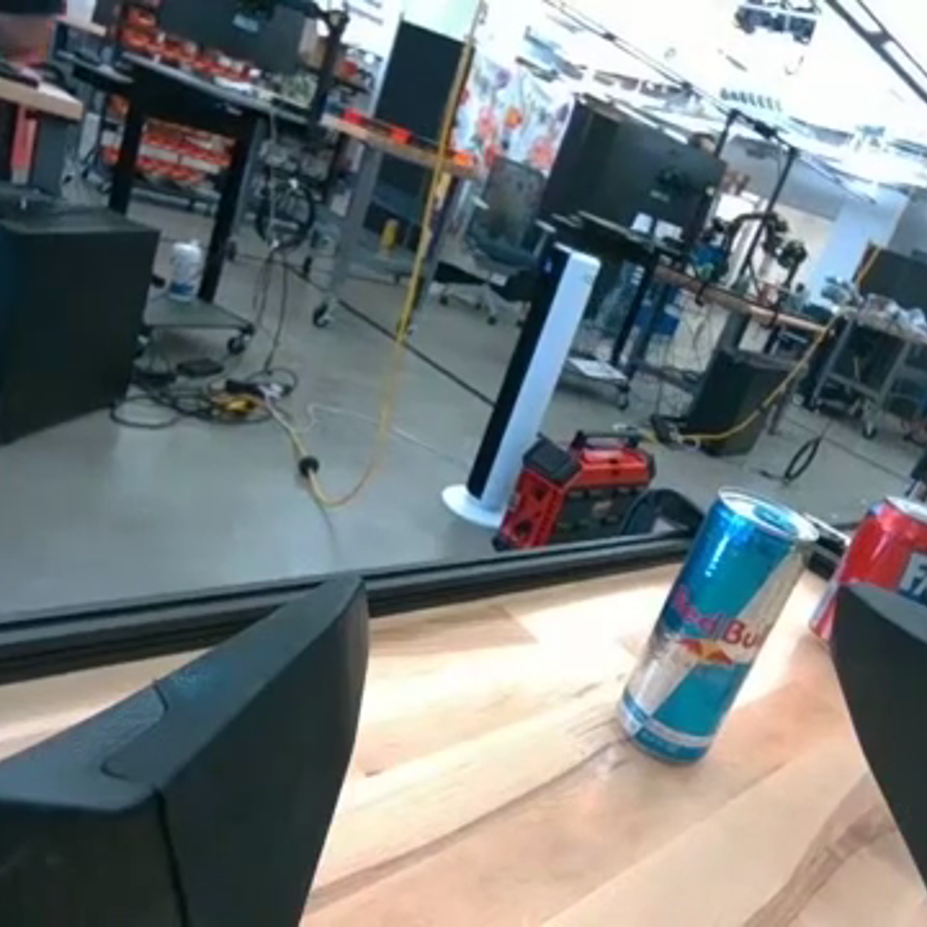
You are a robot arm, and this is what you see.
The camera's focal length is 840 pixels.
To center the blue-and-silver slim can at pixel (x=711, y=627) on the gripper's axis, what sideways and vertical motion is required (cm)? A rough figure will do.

Right by 8 cm, down by 15 cm

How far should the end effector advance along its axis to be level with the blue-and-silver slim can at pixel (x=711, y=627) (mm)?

About 246 mm

